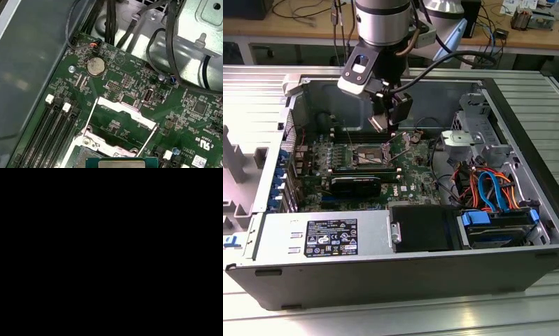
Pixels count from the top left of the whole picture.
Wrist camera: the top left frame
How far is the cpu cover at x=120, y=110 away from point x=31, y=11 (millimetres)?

Approximately 151 millimetres.

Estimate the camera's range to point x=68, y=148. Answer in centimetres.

26.9 centimetres.

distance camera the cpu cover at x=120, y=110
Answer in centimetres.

About 27.5 centimetres from the camera.

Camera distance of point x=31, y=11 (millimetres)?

Looks like 162 millimetres.

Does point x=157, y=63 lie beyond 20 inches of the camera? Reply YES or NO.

NO.

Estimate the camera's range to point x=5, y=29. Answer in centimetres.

13.4 centimetres.

